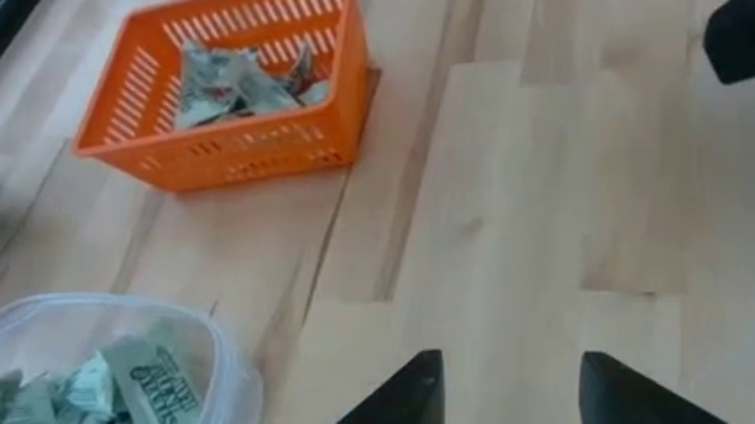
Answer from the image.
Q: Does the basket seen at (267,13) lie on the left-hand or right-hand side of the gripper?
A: Left.
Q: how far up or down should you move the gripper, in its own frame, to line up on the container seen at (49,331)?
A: Down 3.4 inches.
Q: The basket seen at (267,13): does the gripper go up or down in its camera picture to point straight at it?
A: Up.
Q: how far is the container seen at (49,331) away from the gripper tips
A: 12.8 inches.
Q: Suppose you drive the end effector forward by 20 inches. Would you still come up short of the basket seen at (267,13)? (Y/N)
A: N.
